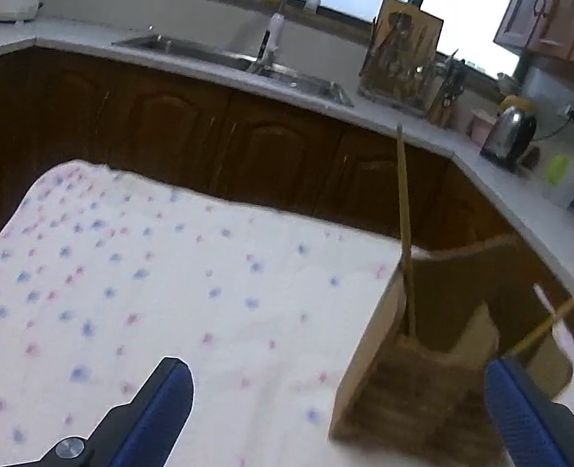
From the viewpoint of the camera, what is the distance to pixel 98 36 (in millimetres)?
1317

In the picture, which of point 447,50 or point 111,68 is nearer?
point 111,68

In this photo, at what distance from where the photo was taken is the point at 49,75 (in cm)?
117.5

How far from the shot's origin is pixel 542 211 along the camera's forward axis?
1.030 meters

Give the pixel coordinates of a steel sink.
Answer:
(229,58)

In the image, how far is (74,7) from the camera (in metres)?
1.601

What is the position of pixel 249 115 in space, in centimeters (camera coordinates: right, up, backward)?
(-11.7, 35.9, -126.4)

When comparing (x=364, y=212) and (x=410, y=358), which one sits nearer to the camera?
(x=410, y=358)

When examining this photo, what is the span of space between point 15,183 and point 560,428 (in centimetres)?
164.4

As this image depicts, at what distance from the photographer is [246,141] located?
51.31 inches

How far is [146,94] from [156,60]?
0.111 m

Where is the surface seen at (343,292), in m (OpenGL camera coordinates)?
(0.061, -0.065, -0.461)

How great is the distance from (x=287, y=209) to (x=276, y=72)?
56.0cm

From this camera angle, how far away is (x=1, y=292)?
12.24 inches

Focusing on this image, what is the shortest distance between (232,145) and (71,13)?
1.173 metres

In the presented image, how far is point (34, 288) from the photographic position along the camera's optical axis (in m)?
0.330

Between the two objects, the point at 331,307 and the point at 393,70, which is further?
the point at 393,70

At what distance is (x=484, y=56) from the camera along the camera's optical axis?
1.966 meters
